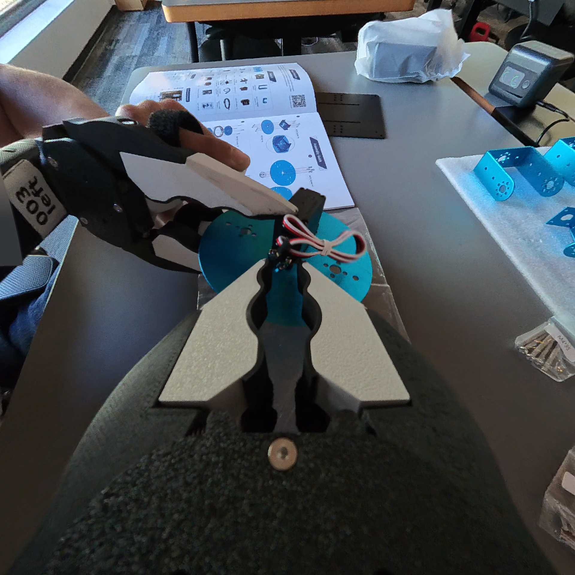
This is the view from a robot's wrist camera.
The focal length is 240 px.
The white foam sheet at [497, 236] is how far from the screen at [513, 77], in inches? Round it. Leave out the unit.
13

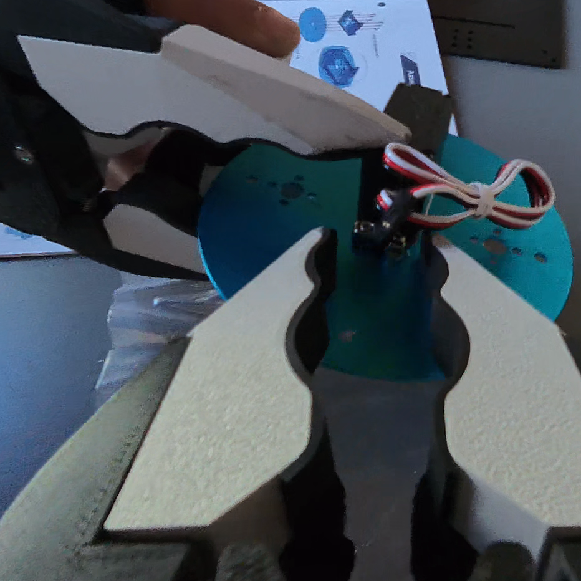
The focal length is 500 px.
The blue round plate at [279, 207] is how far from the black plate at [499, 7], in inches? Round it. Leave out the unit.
12

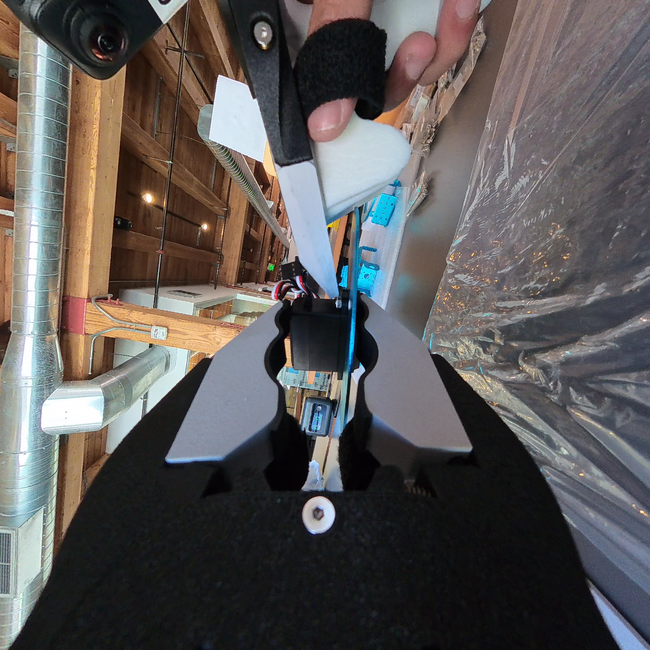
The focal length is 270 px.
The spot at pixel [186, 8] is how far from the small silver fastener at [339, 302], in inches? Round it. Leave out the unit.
235

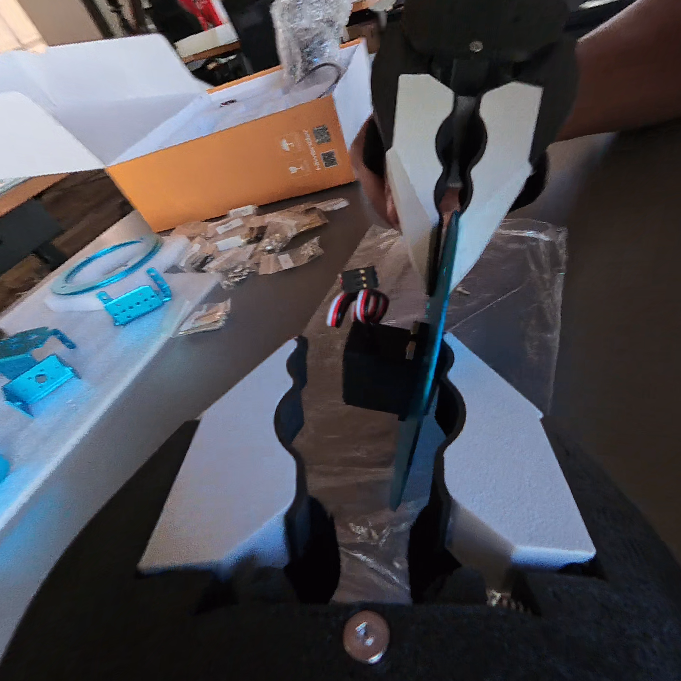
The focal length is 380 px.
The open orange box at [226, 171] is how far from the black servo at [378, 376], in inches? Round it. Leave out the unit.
16

